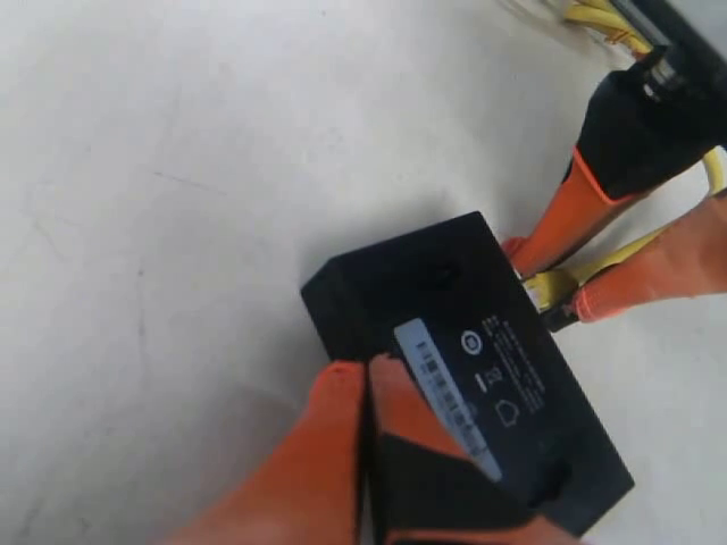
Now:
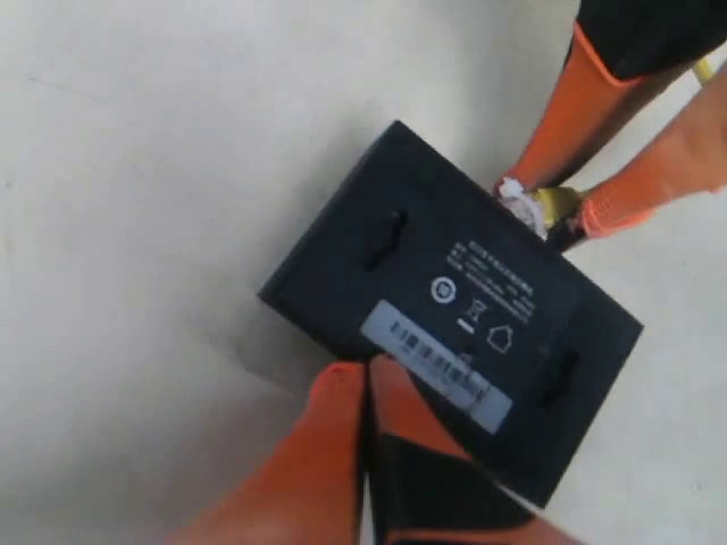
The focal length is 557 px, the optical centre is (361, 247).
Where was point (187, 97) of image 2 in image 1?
[286, 188]
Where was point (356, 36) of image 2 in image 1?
[428, 127]
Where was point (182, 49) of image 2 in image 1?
[280, 143]
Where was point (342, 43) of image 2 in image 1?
[416, 134]
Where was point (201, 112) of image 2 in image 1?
[298, 202]
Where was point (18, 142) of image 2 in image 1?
[144, 234]
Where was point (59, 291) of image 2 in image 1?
[181, 375]
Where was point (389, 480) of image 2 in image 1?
on the gripper
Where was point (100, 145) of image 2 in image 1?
[213, 235]
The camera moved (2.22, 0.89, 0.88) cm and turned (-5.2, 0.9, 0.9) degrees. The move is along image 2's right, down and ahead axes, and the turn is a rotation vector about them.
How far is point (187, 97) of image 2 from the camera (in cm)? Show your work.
Same point in image 1: (286, 188)
Lens distortion: small
Corrected for the turn = (286, 188) rotated by (5.2, -0.9, -0.9) degrees = (275, 137)
Disparity in x = 275 − 187 = 88 px
Pixels from centre = 275 − 361 = -86 px
Depth = (focal length × move right − pixels from centre × move ahead) / disparity = (557 × 2.22 − (-86) × 0.88) / 88 = (1236.54 − (-75.68)) / 88 = 1312.22 / 88 = 14.9 cm
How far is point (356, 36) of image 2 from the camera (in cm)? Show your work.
Same point in image 1: (428, 127)
Lens distortion: small
Corrected for the turn = (428, 127) rotated by (5.2, -0.9, -0.9) degrees = (418, 72)
Disparity in x = 418 − 356 = 62 px
Pixels from centre = 418 − 361 = 57 px
Depth = (focal length × move right − pixels from centre × move ahead) / disparity = (557 × 2.22 − 57 × 0.88) / 62 = (1236.54 − 50.16) / 62 = 1186.38 / 62 = 19.1 cm
